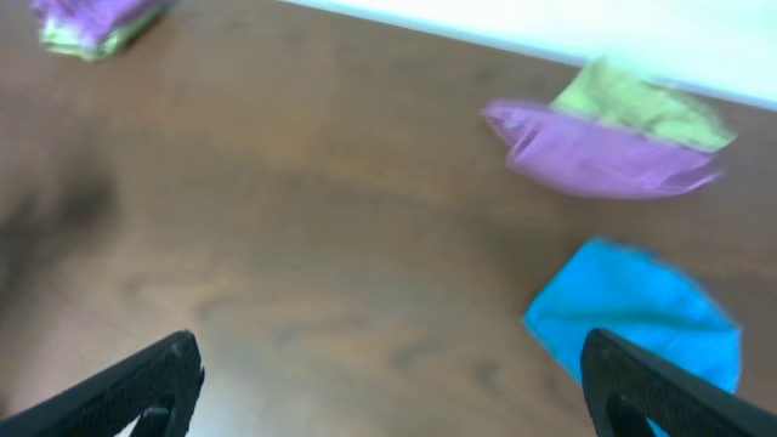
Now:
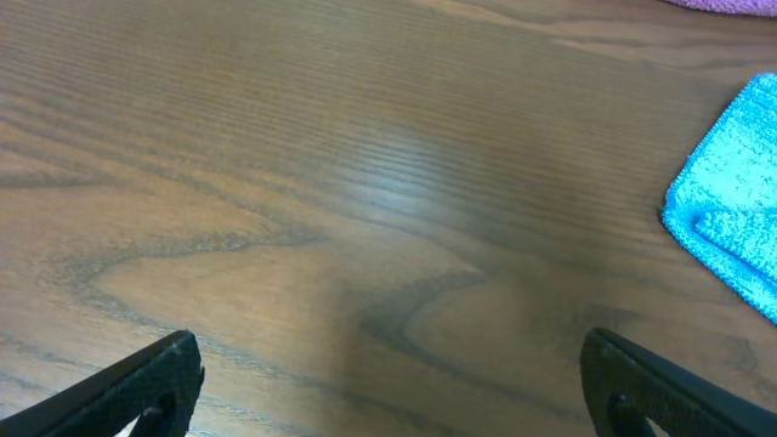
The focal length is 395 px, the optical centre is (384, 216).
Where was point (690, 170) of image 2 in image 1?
[542, 294]
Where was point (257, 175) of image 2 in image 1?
[342, 296]
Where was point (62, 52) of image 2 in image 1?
[257, 235]
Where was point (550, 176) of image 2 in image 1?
[473, 297]
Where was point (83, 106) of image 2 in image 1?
[268, 262]
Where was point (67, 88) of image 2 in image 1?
[261, 253]
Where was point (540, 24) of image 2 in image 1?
[480, 208]
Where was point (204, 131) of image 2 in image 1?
[319, 275]
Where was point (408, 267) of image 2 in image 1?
[405, 339]
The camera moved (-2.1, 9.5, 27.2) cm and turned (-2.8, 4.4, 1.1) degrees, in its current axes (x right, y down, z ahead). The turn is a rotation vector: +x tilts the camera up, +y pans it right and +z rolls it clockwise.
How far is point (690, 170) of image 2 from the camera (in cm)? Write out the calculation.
In image 1: (542, 294)
Lens distortion: small
With the camera's turn undone = (542, 294) rotated by (2.8, -4.4, -1.1) degrees = (508, 270)
Shift in x = 508 - 690 = -182 px
Pixels from centre = 508 - 384 = 124 px
Depth = (focal length * move right - pixels from centre * move ahead) / shift = (395 * (-2.1) - 124 * 27.2) / (-182) = (-829.5 - 3372.8) / (-182) = -4202.3 / (-182) = 23.1 cm
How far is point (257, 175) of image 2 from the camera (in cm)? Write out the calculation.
In image 1: (342, 296)
Lens distortion: small
With the camera's turn undone = (342, 296) rotated by (2.8, -4.4, -1.1) degrees = (313, 278)
Shift in y = 278 - 175 = 103 px
Pixels from centre = 278 - 216 = 62 px
Depth = (focal length * move down - pixels from centre * move ahead) / shift = (395 * 9.5 - 62 * 27.2) / 103 = (3752.5 - 1686.4) / 103 = 2066.1 / 103 = 20.1 cm
